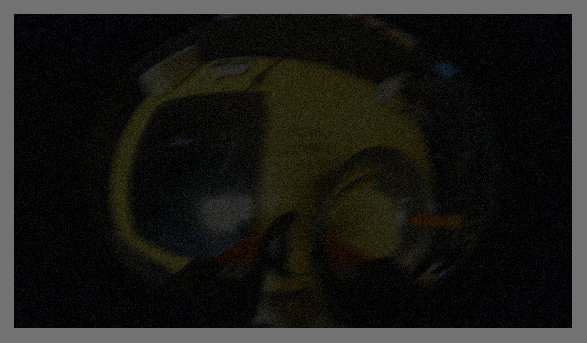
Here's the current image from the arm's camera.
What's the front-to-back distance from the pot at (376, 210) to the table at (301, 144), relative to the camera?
2.9 in
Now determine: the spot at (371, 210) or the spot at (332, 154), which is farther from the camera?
the spot at (332, 154)
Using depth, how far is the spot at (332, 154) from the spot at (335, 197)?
4.8 in
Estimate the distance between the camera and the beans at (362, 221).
7.3 in
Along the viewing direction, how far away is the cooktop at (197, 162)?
6.8 in
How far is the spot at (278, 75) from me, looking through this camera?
12.0 in
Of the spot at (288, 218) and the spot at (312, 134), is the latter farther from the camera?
yes
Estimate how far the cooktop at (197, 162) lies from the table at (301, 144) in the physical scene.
7.6 in
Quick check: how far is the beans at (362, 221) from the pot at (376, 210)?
1.4 in
